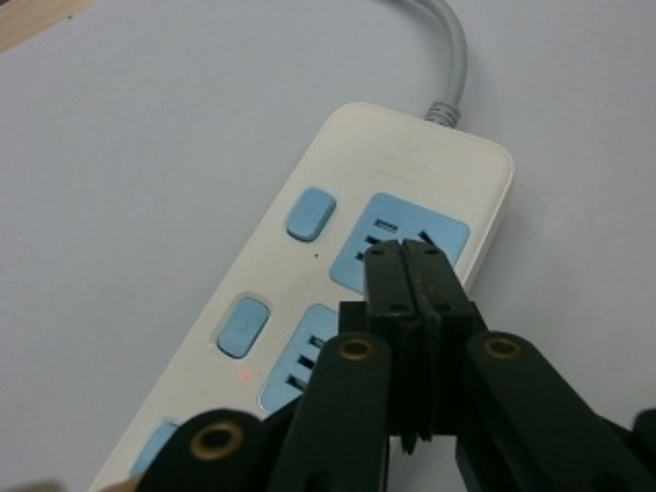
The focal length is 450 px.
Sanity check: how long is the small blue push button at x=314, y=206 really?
0.8 in

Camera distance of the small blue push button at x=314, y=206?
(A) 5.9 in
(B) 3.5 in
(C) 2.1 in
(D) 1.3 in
A

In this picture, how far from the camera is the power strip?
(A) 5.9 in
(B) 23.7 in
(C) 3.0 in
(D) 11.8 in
A

